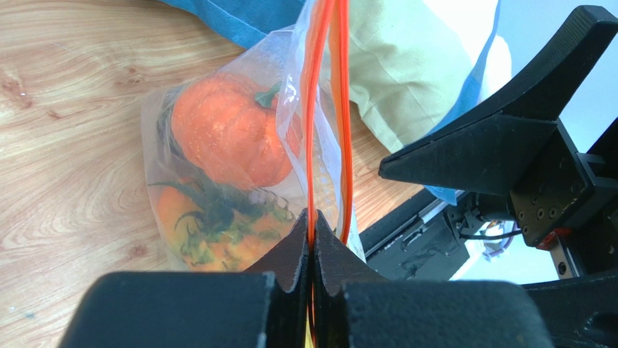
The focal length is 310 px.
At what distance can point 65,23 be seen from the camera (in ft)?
0.92

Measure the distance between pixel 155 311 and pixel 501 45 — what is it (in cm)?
65.4

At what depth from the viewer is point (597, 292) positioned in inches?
3.26

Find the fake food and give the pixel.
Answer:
(231, 141)

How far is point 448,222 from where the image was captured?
51.9 cm

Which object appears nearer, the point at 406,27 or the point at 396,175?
the point at 396,175

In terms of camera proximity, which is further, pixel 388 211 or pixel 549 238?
pixel 388 211

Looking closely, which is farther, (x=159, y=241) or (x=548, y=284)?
(x=159, y=241)

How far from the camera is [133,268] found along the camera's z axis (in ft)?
0.96

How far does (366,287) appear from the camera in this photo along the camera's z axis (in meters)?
0.03

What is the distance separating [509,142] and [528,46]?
0.64m

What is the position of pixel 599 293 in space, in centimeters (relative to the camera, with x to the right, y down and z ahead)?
(7.6, 3.1, 8.2)

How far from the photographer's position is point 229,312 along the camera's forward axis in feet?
0.10

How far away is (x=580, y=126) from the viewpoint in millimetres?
652

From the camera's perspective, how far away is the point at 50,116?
27.1cm

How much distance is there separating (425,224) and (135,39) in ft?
1.49

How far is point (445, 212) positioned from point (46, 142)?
523mm

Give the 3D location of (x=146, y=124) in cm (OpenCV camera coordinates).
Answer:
(-16.4, -5.2, 30.6)
